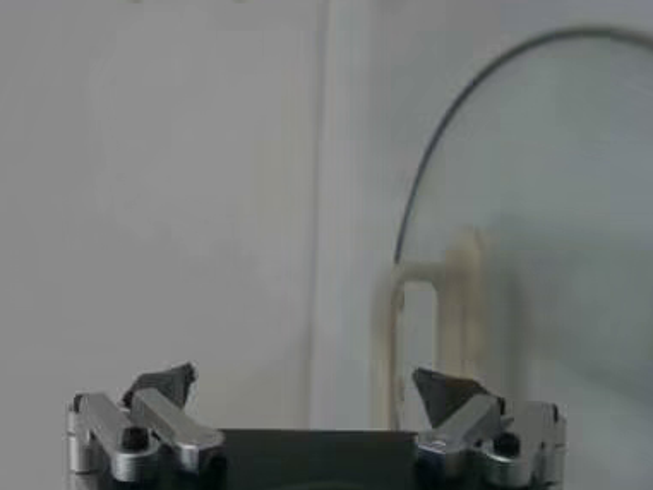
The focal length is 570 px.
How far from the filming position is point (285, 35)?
611mm

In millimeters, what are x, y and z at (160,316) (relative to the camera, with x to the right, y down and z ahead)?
(-182, 77, 603)

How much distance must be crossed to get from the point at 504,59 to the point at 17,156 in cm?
48.2

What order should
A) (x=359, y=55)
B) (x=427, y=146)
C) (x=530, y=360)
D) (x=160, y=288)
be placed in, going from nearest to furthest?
(x=530, y=360), (x=427, y=146), (x=359, y=55), (x=160, y=288)

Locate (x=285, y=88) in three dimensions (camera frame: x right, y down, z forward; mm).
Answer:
(-46, -171, 617)

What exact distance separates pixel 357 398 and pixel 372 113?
10.66 inches

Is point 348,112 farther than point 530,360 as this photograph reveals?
Yes

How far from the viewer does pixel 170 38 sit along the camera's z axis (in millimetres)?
586

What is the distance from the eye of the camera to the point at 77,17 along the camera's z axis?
0.564 m

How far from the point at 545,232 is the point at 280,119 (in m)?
0.392

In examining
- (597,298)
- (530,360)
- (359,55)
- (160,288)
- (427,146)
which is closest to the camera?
(597,298)

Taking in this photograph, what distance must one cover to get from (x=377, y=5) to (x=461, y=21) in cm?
15.3

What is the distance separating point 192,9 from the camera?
0.590 metres

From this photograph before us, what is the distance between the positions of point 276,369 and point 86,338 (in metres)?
0.210

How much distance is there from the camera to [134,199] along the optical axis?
58.9 cm

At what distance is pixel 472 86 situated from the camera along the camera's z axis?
34.8cm

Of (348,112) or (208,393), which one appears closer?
(348,112)

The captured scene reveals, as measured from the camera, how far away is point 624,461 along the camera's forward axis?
23.9 cm

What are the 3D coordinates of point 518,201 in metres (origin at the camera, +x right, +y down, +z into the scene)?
(0.100, -0.023, 0.306)

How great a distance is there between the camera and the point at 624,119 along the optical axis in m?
0.238

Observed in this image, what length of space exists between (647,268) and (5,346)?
581mm

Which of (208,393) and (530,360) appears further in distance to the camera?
(208,393)

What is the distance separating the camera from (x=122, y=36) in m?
0.575
